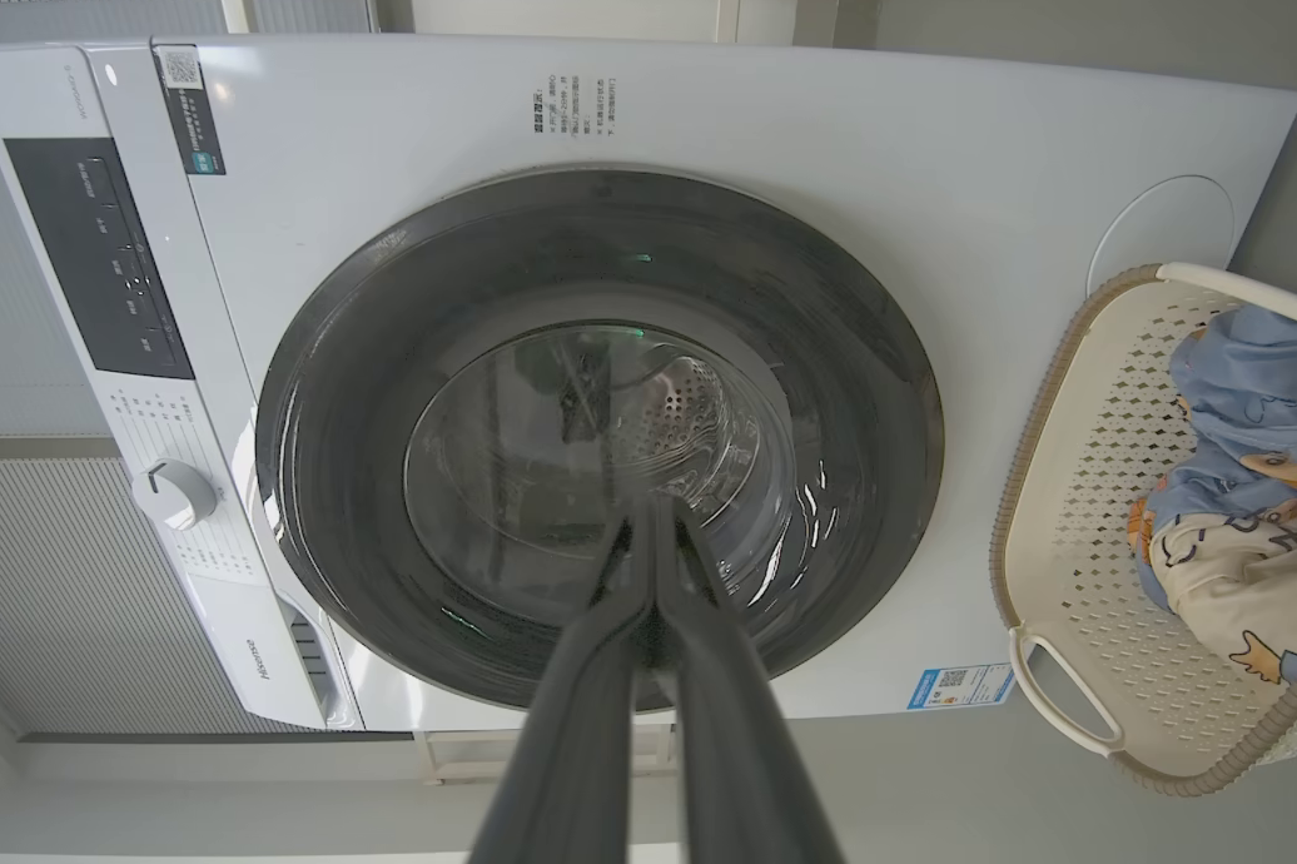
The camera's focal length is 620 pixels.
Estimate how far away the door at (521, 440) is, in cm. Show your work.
Actual size ≈ 43.3 cm
Edge pixels: (261, 476), (934, 384)
Size in the image = √((934 - 261)² + (476 - 384)²) = 679 px
Distance from the camera = focal length × actual size / size in the image = 620 × 43.3 / 679 = 39.5 cm
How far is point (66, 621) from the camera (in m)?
1.75
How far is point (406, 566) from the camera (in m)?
0.47
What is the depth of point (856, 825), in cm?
107.4
